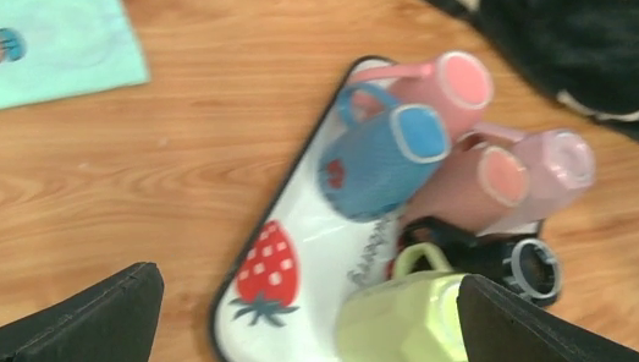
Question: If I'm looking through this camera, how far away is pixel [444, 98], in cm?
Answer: 44.8 cm

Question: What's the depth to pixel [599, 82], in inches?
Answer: 25.9 in

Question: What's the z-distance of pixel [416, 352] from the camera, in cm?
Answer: 35.6 cm

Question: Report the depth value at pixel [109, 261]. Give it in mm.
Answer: 380 mm

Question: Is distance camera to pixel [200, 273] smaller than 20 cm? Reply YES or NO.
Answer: NO

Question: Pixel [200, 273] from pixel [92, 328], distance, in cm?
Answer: 31.1 cm

